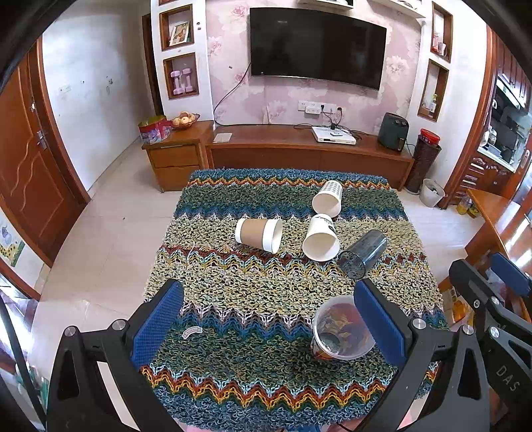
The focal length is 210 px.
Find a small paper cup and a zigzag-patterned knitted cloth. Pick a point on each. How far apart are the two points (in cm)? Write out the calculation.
Small paper cup: pixel (320, 243), depth ≈ 38.3 cm
Zigzag-patterned knitted cloth: pixel (248, 374), depth ≈ 26.5 cm
Difference in the image plane ≈ 24.6 cm
Depth difference = 38.3 - 26.5 = 11.8 cm
Total distance = √(difference in the image plane² + depth difference²) = √(24.6² + 11.8²) = 27.3 cm
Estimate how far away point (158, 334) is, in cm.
7.5
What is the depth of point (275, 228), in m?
0.410
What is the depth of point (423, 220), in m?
1.389
